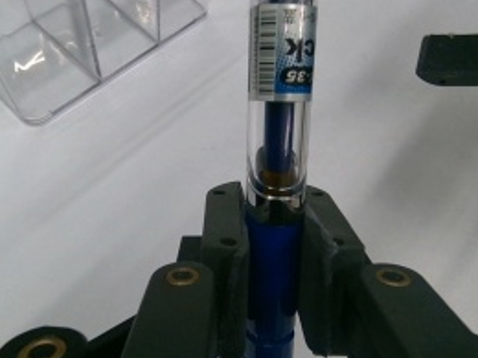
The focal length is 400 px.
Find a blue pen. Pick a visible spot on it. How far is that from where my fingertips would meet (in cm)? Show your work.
Where the fingertips would meet: at (272, 220), depth ≈ 11.2 cm
Blue pen: at (273, 346), depth ≈ 10.1 cm
Forward = object depth - fingertip depth = 10.1 - 11.2 = -1.1 cm
Right of the fingertips ≈ -0.1 cm
Down from the fingertips ≈ 3.2 cm
Straight-line distance = sqrt(forward^2 + right^2 + down^2) = sqrt((-1.1)^2 + (-0.1)^2 + 3.2^2) = 3.4 cm
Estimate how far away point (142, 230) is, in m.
0.187
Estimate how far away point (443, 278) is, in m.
0.203
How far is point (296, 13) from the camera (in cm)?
8.4
